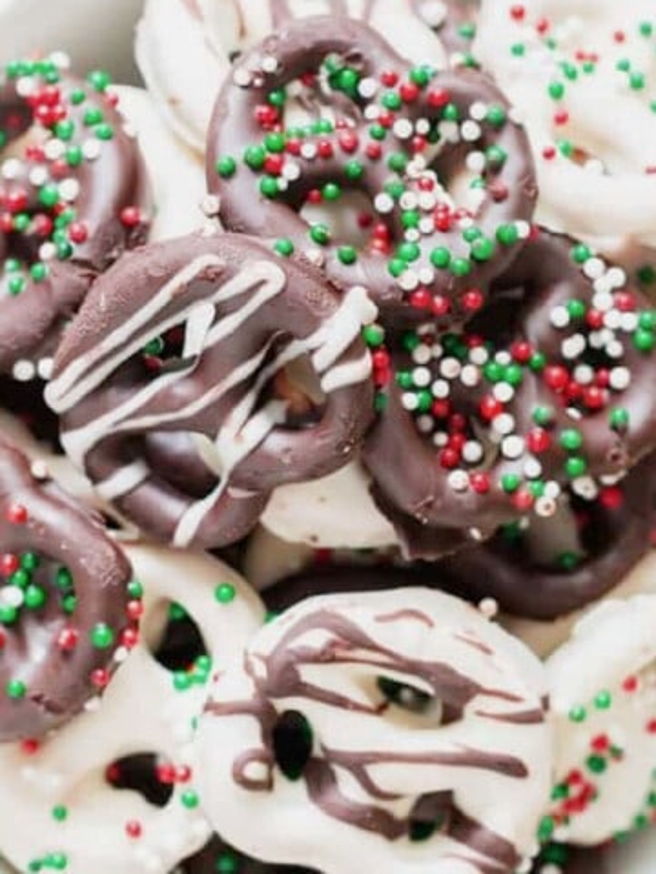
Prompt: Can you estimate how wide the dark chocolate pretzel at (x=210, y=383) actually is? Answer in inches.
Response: My estimate is 1.9 inches.

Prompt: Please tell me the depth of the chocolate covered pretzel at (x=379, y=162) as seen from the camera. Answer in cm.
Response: About 39.3 centimetres from the camera.

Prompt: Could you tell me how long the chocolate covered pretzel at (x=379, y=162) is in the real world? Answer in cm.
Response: Maybe 5.1 centimetres.

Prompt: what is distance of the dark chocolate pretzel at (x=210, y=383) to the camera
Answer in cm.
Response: I'd say 38.1 centimetres.

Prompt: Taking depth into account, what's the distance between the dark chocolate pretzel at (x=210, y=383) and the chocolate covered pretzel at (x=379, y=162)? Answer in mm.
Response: Best guess: 44 millimetres.

